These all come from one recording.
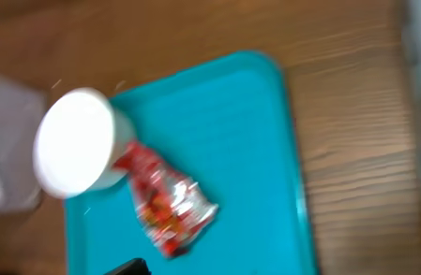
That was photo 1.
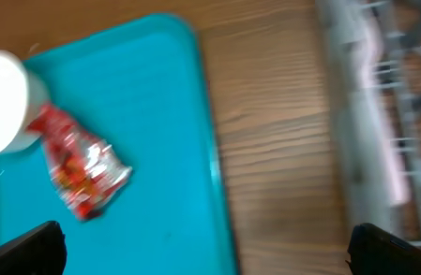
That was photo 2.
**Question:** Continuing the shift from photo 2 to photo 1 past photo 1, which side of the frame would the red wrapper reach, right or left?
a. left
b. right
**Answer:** b.

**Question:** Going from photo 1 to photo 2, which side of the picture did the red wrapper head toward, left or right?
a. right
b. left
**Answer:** b.

